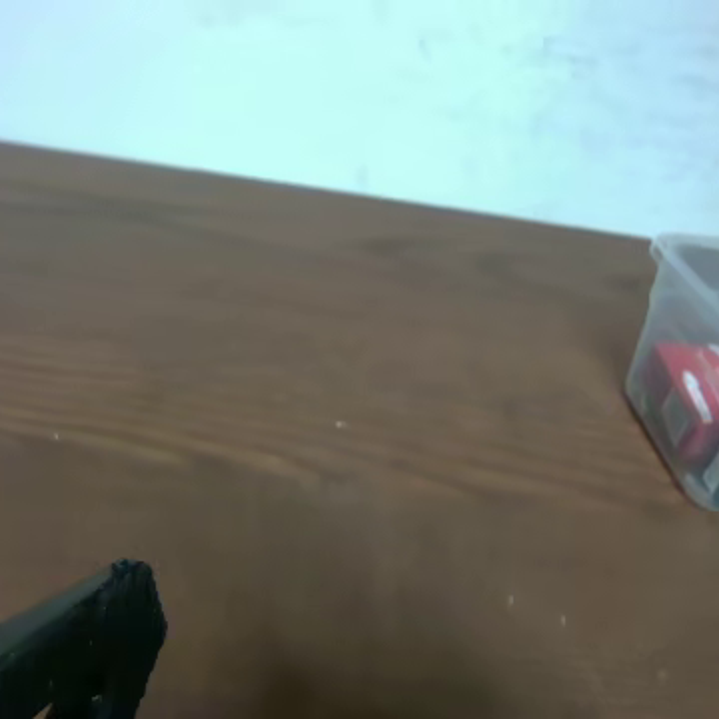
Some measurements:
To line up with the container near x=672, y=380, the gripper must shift right.
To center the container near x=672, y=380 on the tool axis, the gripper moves 12 centimeters right and 9 centimeters down.
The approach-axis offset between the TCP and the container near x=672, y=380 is 23 centimeters.
